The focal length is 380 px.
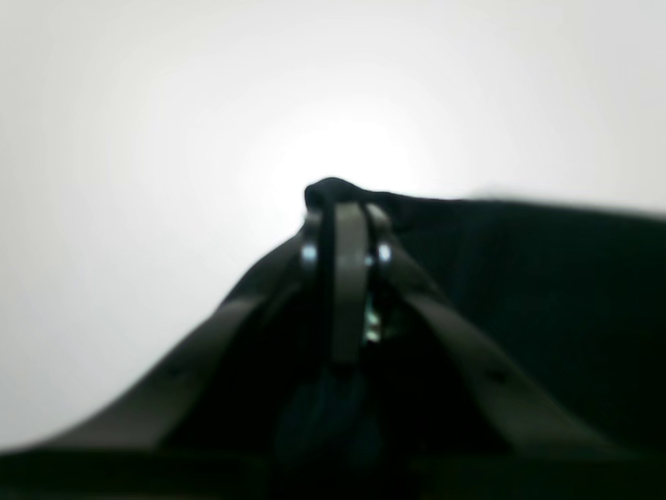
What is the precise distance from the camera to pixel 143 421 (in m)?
0.05

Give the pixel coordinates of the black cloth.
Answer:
(578, 278)

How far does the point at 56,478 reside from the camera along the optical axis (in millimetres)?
39

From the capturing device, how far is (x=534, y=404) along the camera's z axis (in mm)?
58

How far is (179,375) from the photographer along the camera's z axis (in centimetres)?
6.1

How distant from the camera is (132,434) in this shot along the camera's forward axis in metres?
0.05

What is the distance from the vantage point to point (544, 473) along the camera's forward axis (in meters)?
0.04
